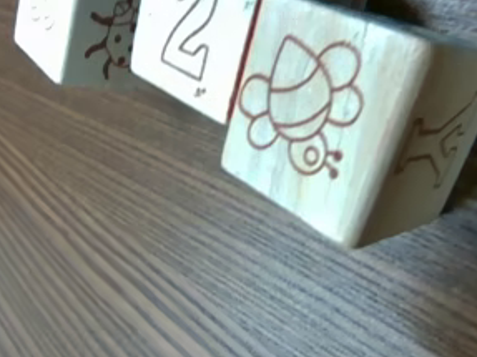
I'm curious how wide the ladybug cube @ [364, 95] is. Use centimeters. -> 3.8 centimeters.
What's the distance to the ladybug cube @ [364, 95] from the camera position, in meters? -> 0.071 meters.
